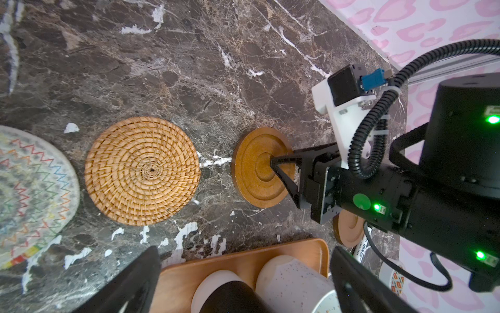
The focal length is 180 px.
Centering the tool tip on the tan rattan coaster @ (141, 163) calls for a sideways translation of 10.6 centimeters left.
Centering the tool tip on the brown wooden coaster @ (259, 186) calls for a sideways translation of 2.2 centimeters right.
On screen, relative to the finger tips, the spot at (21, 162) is higher.
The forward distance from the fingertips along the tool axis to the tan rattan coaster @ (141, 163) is 9.6 centimeters.
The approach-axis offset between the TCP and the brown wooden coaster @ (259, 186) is 14.3 centimeters.
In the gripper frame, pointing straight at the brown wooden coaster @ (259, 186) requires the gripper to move down.
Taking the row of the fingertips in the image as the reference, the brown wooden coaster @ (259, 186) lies above it.
